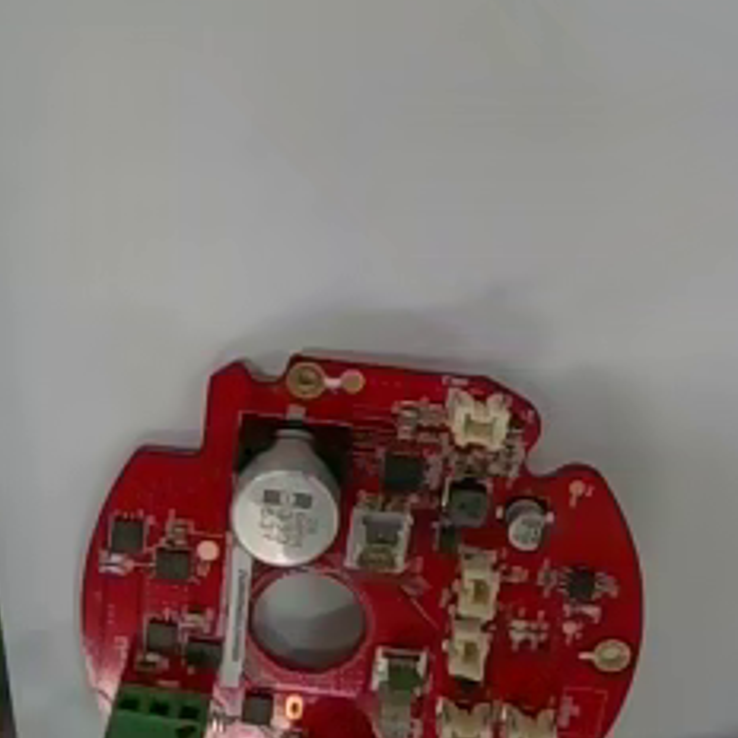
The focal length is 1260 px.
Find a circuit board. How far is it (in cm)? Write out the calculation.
Location: (472, 615)
Edges: (94, 539), (627, 678)
Size in the image = √((627 - 94)² + (678 - 539)²) = 551 px
Actual size ≈ 8.9 cm
Distance = focal length × actual size / size in the image = 1260 × 8.9 / 551 = 20.4 cm
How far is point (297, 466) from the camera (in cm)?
17.8
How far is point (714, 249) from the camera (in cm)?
20.0
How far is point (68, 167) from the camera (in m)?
0.181
